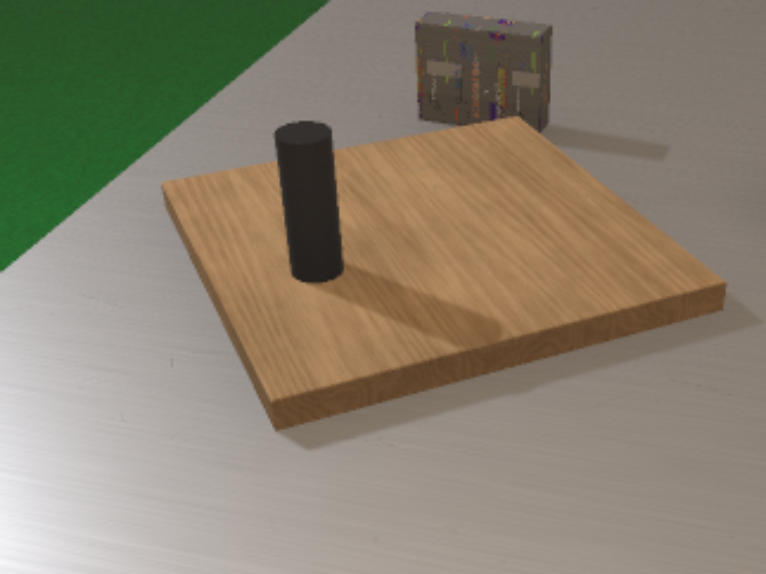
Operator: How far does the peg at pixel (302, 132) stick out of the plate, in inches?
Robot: 2.5
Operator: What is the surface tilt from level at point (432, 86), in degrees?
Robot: 90
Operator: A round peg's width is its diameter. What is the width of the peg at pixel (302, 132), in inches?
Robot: 0.9
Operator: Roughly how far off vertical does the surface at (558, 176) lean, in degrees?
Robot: 90
